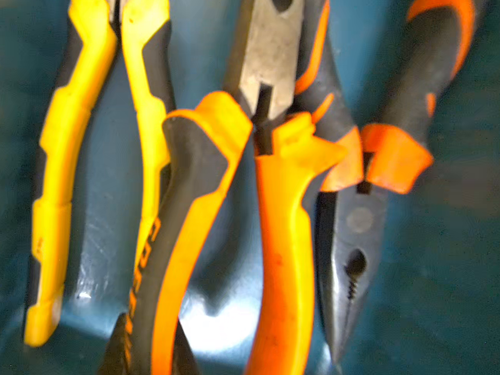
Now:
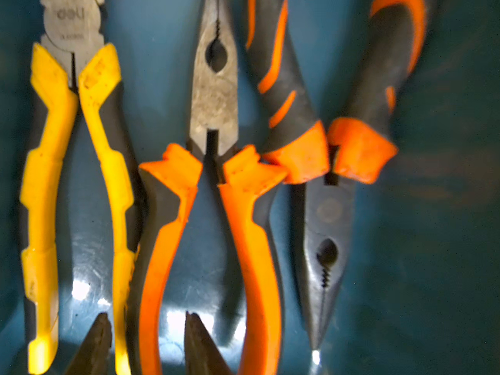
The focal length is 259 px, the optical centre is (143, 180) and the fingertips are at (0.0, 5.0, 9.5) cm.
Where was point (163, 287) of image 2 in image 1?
[188, 278]
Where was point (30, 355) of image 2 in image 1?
[28, 323]
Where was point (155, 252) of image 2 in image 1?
[183, 231]
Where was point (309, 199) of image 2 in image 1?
[340, 208]
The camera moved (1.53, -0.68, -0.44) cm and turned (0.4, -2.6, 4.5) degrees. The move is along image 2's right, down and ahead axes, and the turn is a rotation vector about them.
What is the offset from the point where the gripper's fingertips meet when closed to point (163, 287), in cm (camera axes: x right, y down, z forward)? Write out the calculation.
Match in image 1: (188, 278)
Lens distortion: small
Corrected for the turn = (188, 278) rotated by (-0.4, 2.6, -4.5) degrees = (208, 277)
Disparity in x = 208 - 163 = 45 px
Pixels from centre = 208 - 143 = 65 px
Depth = (focal length * move right - pixels from centre * move ahead) / disparity = (259 * 1.53 - 65 * (-0.44)) / 45 = (396.27 - (-28.6)) / 45 = 424.87 / 45 = 9.4 cm
Right of the camera: about 0.7 cm
Down from the camera: about 3.7 cm
From the fingertips = (right, down, depth) - fingertips = (0.7, 3.7, 9.4) - (0.0, 5.0, 9.5) = (0.7, -1.3, -0.1) cm
If I closed now, would that point be between the fingertips? maybe
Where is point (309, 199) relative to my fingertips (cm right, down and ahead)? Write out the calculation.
Match in image 1: (340, 208)
Lens distortion: small
Corrected for the turn = (340, 208) rotated by (-0.4, 2.6, -4.5) degrees = (361, 194)
Disparity in x = 361 - 309 = 52 px
Pixels from centre = 361 - 143 = 218 px
Depth = (focal length * move right - pixels from centre * move ahead) / disparity = (259 * 1.53 - 218 * (-0.44)) / 52 = (396.27 - (-95.92)) / 52 = 492.19 / 52 = 9.5 cm
Right of the camera = (x - centre x) * depth / focal length = (309 - 143) * 9.5 / 259 = 6.1 cm
Down from the camera = (y - centre y) * depth / focal length = (199 - 180) * 9.5 / 259 = 0.7 cm
From the fingertips = (right, down, depth) - fingertips = (6.1, 0.7, 9.5) - (0.0, 5.0, 9.5) = (6.1, -4.3, 0.0) cm
If I closed now, would that point be between the fingertips? no
